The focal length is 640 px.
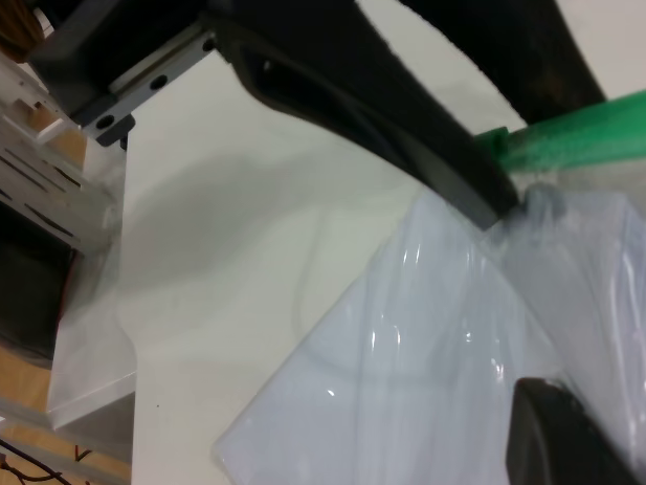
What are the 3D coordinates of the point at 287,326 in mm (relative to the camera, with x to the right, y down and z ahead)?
(-21, 50, 380)

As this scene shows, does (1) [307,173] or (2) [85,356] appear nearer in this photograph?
(1) [307,173]

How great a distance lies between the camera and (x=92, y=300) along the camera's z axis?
0.979 metres

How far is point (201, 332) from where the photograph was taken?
41.8 cm

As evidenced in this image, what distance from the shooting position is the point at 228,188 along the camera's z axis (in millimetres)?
473

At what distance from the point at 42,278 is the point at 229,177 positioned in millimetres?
650

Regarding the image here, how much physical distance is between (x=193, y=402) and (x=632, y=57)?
0.317 meters

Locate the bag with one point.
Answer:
[407, 391]

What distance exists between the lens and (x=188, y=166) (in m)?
0.513

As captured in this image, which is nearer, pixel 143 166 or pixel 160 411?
pixel 160 411

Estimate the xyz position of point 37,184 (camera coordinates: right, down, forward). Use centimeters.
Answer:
(-41.3, -8.3, 92.7)

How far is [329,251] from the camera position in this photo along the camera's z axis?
0.390 m

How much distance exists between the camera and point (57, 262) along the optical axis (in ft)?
3.322

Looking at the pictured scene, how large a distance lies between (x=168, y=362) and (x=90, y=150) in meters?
0.846

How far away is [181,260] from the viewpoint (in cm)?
46.4

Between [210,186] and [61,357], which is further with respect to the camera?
[61,357]

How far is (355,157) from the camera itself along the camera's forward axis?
1.368ft

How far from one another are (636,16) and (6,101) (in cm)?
91.8
